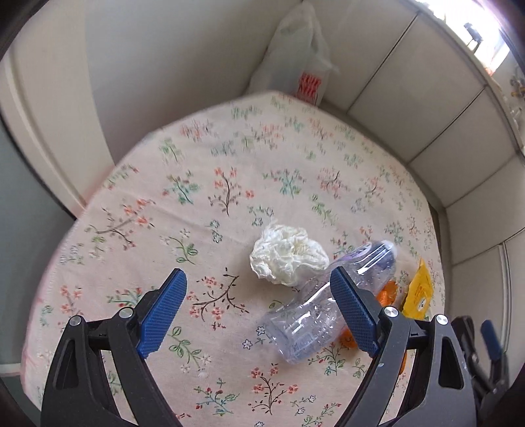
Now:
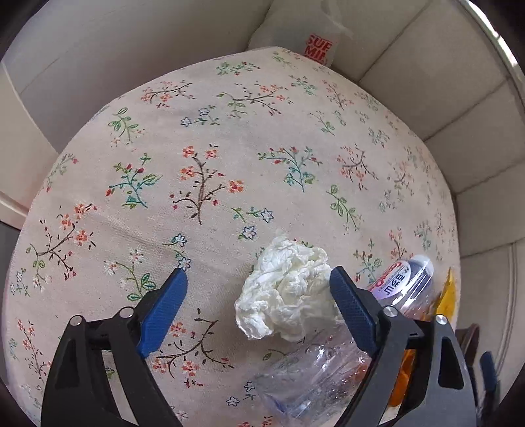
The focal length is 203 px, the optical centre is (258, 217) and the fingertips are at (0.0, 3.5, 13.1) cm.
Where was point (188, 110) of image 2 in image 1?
[214, 143]
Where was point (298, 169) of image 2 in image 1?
[289, 184]
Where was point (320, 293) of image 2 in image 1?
[304, 254]
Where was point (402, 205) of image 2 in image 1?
[372, 209]
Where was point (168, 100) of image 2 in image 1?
[199, 135]
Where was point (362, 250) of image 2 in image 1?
[337, 238]
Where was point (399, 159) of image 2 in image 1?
[371, 175]
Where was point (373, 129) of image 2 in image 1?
[349, 154]
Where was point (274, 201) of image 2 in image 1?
[274, 203]
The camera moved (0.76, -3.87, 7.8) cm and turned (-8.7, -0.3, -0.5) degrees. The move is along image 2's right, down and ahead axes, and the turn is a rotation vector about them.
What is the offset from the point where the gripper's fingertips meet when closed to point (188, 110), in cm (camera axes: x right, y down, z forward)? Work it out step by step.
Match in image 1: (214, 143)
Lens distortion: too large to triangulate
Depth by eye ≈ 15.2 cm
Right of the camera ≈ -6.2 cm
Down from the camera ≈ -9.3 cm
From the fingertips = (right, down, depth) - fingertips = (-6.2, -9.3, 15.2) - (0.0, 3.5, 13.1) = (-6.2, -12.8, 2.1) cm
Would closing now pinch that exact spot? no
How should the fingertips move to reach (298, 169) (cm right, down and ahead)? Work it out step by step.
Match in image 1: (289, 184)
Lens distortion: small
Without the rotation = (289, 184) rotated by (8.7, 0.3, 0.5) degrees = (292, 152)
Shift in y = 152 - 169 = -17 px
Pixels from centre = 152 - 217 = -65 px
Depth = (focal length · move down - pixels from centre · move ahead) / shift = (203 · (-3.87) - (-65) · 7.8) / (-17) = (-785.61 - (-507)) / (-17) = -278.61 / (-17) = 16.4 cm
Right of the camera = (x - centre x) · depth / focal length = (298 - 258) · 16.4 / 203 = 3.2 cm
Down from the camera = (y - centre y) · depth / focal length = (169 - 217) · 16.4 / 203 = -3.9 cm
From the fingertips = (right, down, depth) - fingertips = (3.2, -3.9, 16.4) - (0.0, 3.5, 13.1) = (3.2, -7.4, 3.3) cm
Would closing now pinch that exact spot? no
